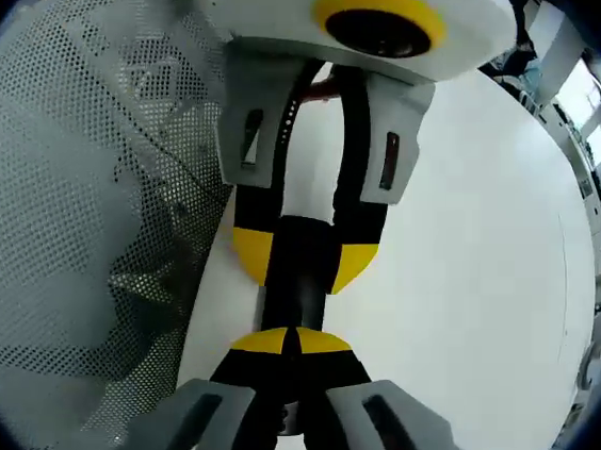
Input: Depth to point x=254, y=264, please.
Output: 0.123 metres
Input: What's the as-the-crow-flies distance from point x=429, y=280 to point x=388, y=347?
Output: 0.064 metres
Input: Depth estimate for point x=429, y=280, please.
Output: 0.158 metres
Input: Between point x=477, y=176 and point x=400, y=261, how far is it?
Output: 0.171 metres
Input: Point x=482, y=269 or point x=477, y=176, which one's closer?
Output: Point x=482, y=269
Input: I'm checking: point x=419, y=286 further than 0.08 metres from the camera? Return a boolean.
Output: True
